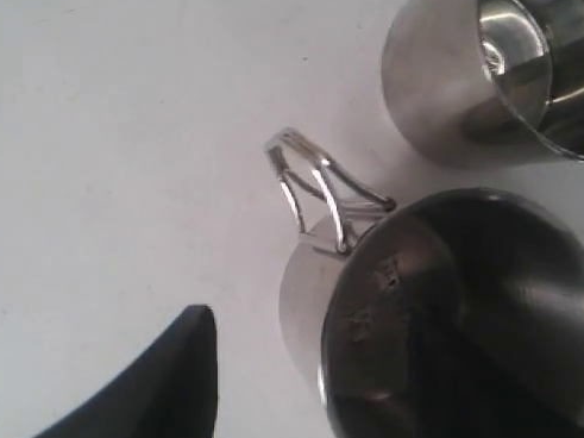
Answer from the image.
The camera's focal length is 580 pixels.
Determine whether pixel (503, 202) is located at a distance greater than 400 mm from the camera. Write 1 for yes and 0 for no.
0
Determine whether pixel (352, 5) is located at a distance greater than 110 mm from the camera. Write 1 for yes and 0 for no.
1
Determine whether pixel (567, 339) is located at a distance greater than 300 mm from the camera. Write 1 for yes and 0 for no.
0
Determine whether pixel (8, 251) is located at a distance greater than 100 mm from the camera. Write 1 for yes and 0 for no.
1
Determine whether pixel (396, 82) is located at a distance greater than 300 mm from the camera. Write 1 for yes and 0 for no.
0
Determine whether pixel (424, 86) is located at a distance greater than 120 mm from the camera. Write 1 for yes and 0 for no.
1
